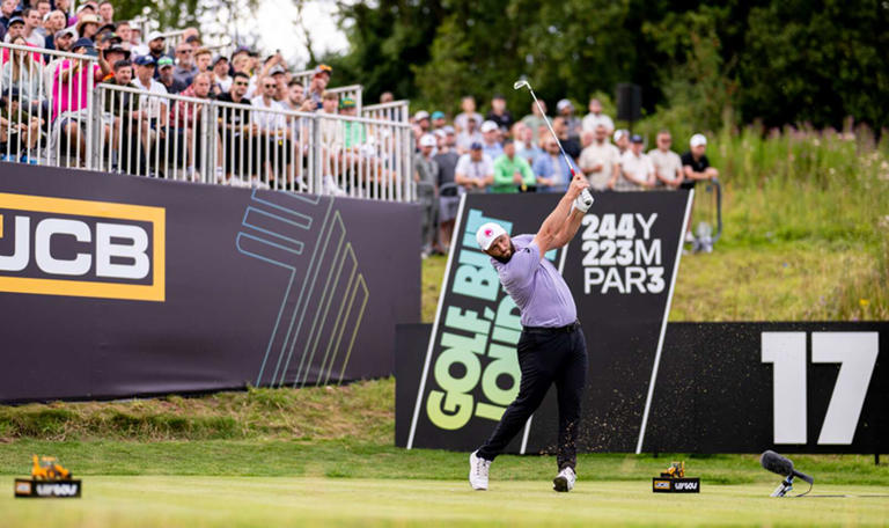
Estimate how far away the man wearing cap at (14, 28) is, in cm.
1524.2
